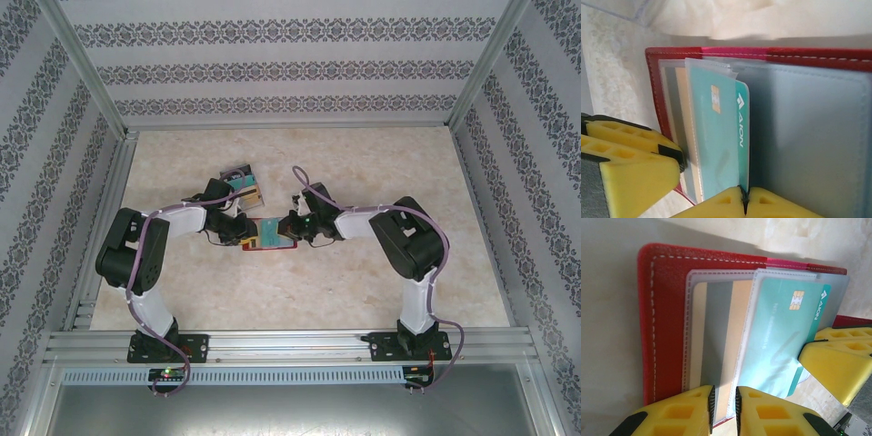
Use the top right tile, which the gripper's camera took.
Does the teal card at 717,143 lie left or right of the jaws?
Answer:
left
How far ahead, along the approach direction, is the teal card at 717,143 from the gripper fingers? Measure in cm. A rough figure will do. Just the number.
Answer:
2
